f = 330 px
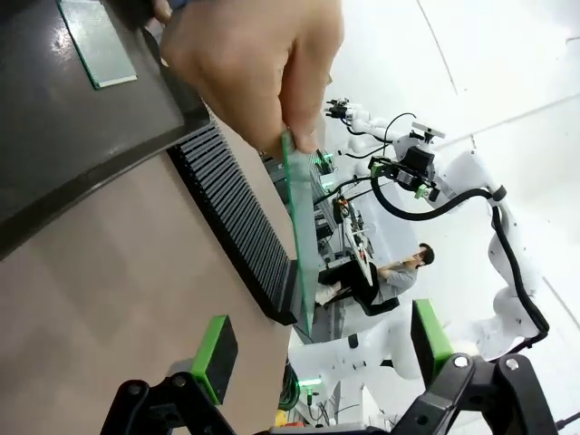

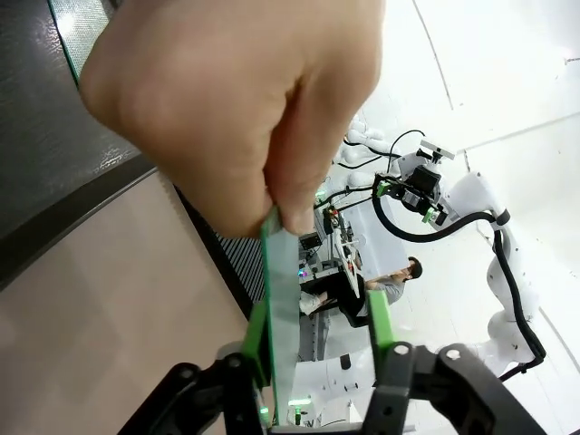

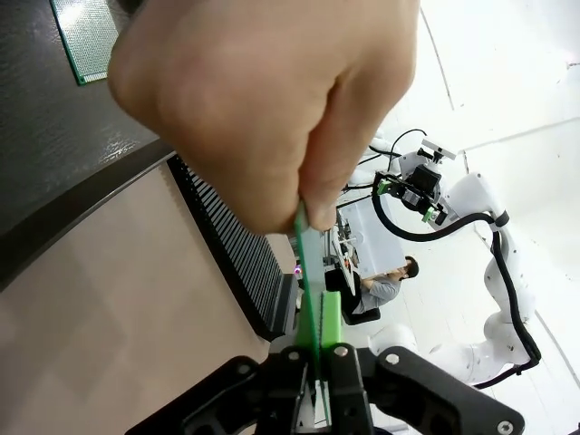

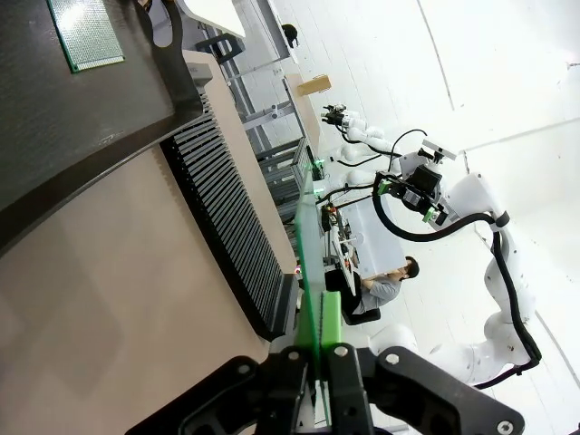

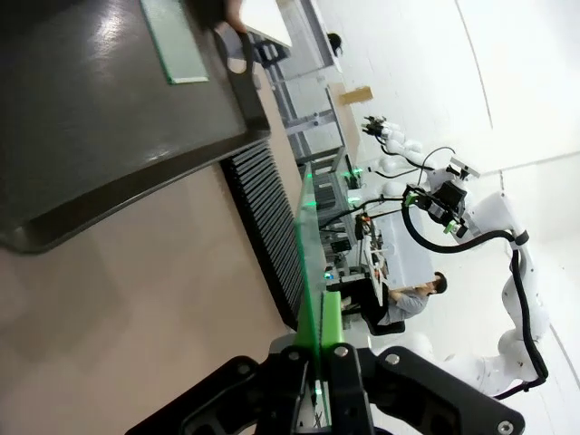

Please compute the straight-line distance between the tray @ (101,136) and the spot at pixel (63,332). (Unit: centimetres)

17.5

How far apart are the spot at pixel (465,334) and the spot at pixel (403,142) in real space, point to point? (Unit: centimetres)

241.0

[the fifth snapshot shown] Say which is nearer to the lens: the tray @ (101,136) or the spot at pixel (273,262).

tray @ (101,136)

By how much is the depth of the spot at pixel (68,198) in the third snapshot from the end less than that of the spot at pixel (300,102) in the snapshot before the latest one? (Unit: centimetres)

197.1

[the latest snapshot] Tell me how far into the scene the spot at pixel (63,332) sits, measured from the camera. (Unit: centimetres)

20.4

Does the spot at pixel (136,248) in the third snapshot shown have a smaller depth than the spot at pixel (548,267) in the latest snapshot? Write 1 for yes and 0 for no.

1

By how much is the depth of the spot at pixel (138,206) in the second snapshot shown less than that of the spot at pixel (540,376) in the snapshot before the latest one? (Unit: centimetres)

190.4

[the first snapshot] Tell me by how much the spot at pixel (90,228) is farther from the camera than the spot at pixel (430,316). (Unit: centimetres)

16.6

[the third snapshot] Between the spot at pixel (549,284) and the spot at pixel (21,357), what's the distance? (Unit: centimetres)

438.9

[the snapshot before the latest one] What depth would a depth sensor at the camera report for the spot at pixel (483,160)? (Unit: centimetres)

388.8

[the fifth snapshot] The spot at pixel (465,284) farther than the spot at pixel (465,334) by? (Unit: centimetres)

62.0

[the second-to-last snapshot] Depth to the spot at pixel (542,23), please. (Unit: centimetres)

277.4

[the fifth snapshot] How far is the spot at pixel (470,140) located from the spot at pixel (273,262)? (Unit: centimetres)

399.9

